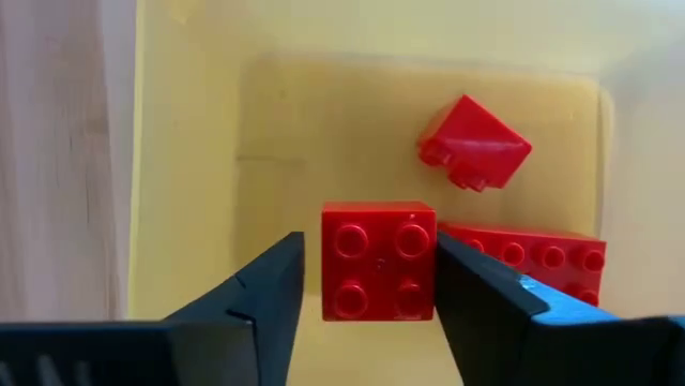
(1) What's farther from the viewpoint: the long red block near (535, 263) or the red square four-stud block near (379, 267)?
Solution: The long red block.
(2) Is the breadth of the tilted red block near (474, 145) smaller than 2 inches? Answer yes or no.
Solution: Yes.
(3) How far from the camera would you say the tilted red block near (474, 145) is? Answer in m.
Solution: Around 0.125 meters.
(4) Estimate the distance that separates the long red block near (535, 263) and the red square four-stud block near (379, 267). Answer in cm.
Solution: Around 7.8 centimeters.
